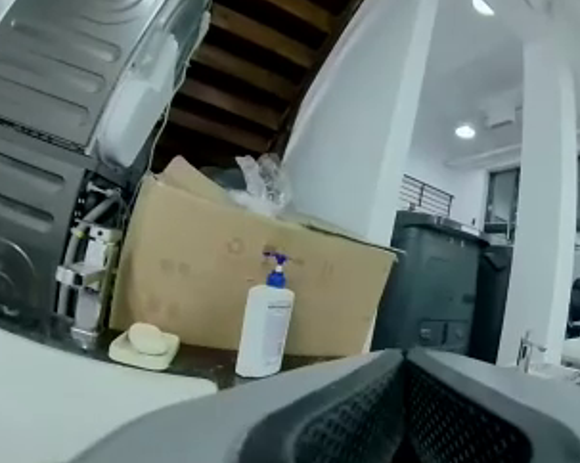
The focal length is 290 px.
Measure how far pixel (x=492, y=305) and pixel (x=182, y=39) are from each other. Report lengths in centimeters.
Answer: Roughly 187.9 cm.
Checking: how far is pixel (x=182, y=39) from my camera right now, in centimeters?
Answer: The camera is 103.0 cm from pixel (x=182, y=39).
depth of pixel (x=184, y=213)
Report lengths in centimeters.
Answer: About 53.2 cm.
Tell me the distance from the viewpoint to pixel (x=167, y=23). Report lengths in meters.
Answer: About 0.826 m.
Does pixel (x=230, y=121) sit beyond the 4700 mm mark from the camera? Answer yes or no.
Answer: No.
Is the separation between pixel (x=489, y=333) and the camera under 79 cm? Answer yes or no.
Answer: No.
